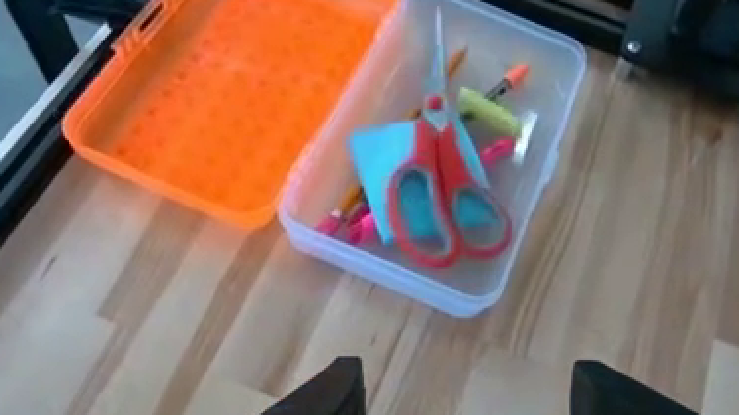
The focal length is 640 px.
(1) Along the approach direction, how far is the red-handled scissors at pixel (437, 196) past the fingertips in mm? No need to be exact. Use a full sentence.
Solution: The along-axis distance from the fingertips to the red-handled scissors at pixel (437, 196) works out to 271 millimetres.
(2) How far are the tips of the gripper jaws from the pink pen at pixel (358, 222) in mm? No need to be exact. Use a full sentence.
Solution: The pink pen at pixel (358, 222) is located 287 millimetres from the end effector's fingertips.
(3) What up/down adjustment of the end effector, in its own frame, centers it on the yellow-green tube at pixel (491, 111) in mm? No need to be exact. Use a full sentence.
Solution: Aligning the fingers with the yellow-green tube at pixel (491, 111), as seen in the wrist camera, takes a vertical move of 15 millimetres up.
(4) Moving forward 600 millimetres along where it's aimed, does the hand stay short of the yellow-green tube at pixel (491, 111)?
Solution: No.
(5) Which side would I find the yellow-green tube at pixel (491, 111) on relative to my fingers, left or right? Use a full sentence.
Solution: Relative to my fingers, the yellow-green tube at pixel (491, 111) is on my right.
